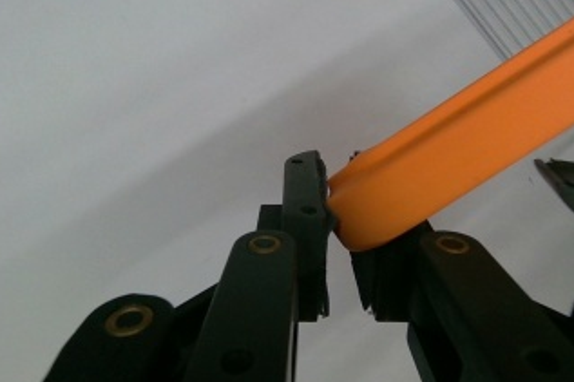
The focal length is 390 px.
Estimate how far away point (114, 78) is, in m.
0.216
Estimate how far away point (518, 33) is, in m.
0.264
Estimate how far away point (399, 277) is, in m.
0.088
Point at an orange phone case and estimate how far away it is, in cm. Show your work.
Position in the image: (504, 105)
Opposite edges: (485, 77), (531, 149)
Apparent size = sqrt((531 - 485)^2 + (149 - 77)^2) = 85 px
Real size ≈ 1.9 cm
Depth = focal length * real size / apparent size = 390 * 1.9 / 85 = 8.7 cm
